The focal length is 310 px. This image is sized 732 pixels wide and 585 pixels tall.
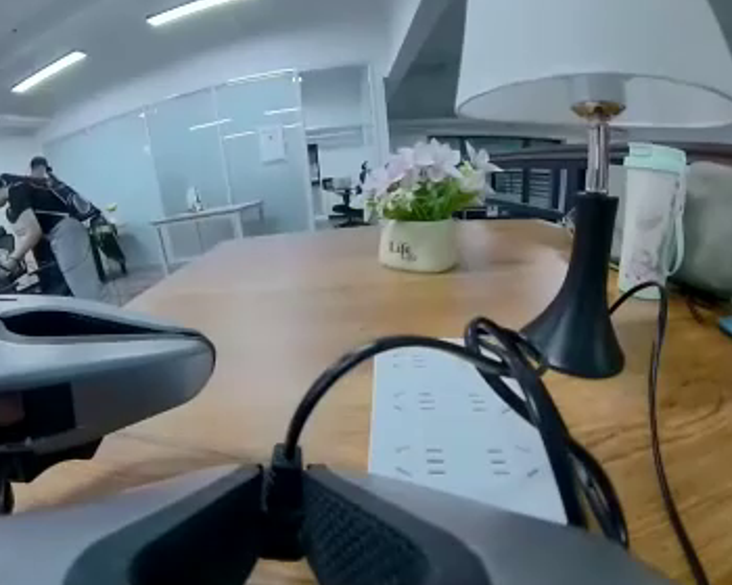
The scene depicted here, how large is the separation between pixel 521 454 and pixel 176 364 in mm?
171

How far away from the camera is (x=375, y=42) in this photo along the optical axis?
3.401 meters

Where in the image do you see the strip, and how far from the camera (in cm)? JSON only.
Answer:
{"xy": [452, 425], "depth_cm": 17.7}

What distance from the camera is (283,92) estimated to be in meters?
3.511

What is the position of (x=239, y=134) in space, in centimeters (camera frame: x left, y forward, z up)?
(152.3, 358.8, 205.7)

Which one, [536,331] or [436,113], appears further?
[436,113]

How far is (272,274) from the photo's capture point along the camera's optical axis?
1.725 ft

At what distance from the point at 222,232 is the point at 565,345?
3968 millimetres

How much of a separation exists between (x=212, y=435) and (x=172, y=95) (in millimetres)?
4709

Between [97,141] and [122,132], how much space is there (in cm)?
46.1

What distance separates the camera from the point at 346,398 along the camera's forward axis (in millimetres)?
214

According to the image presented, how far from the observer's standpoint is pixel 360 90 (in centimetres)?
391.3

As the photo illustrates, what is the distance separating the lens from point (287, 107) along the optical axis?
3584 millimetres

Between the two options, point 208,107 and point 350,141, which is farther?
point 350,141

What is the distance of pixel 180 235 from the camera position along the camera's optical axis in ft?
11.632

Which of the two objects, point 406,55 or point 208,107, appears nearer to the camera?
point 406,55

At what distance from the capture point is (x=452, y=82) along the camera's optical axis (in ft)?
16.685

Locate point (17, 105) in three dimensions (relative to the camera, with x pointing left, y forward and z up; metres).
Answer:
(4.877, 2.501, 2.993)
